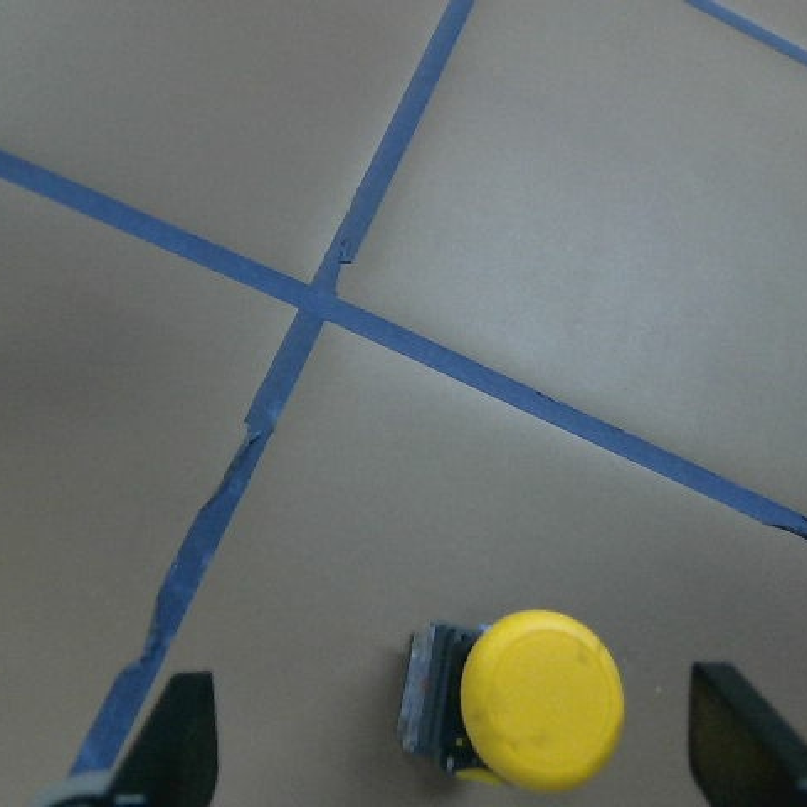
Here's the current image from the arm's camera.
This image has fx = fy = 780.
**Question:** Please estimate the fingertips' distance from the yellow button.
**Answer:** 2.8 cm

